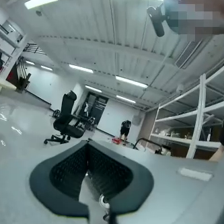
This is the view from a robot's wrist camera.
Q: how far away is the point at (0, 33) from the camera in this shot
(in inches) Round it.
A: Looks like 48 inches.
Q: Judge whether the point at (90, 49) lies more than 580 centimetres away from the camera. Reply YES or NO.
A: NO
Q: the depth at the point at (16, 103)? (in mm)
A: 2606 millimetres.
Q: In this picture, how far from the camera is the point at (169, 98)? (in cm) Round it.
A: That's 447 centimetres.
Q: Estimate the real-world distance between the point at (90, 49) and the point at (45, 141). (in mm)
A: Roughly 3131 millimetres in a straight line.
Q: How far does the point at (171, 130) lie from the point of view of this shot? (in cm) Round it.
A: The point at (171, 130) sits about 278 centimetres away.
